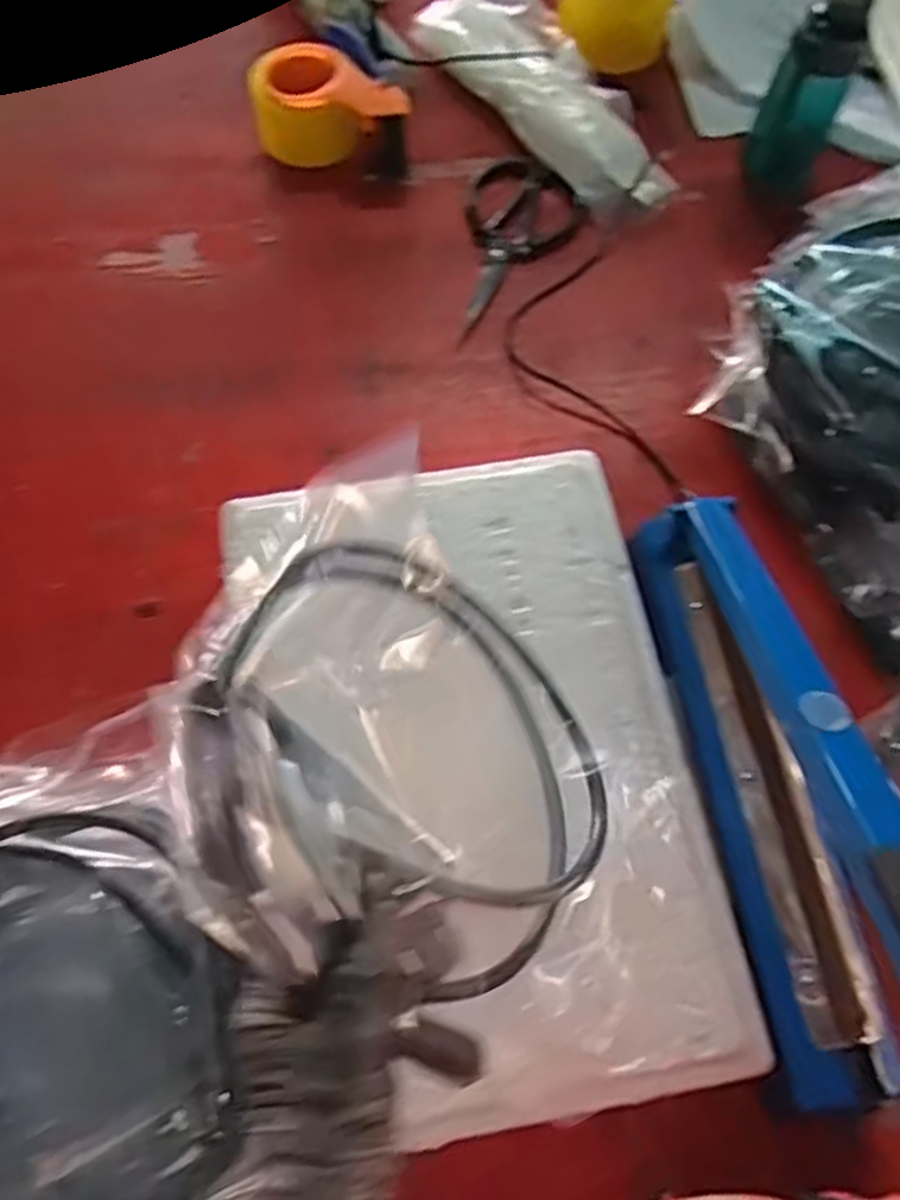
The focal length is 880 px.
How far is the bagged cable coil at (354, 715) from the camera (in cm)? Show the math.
Edges: (234, 562), (477, 997)
Actual size: about 24.1 cm
Size in the image = sqrt((477 - 234)^2 + (997 - 562)^2) = 498 px
Depth = focal length * actual size / size in the image = 880 * 24.1 / 498 = 42.6 cm
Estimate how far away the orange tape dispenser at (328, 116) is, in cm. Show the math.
Edges: (250, 105), (410, 105)
Actual size: about 15.5 cm
Size in the image = 410 - 250 = 160 px
Depth = focal length * actual size / size in the image = 880 * 15.5 / 160 = 85.2 cm
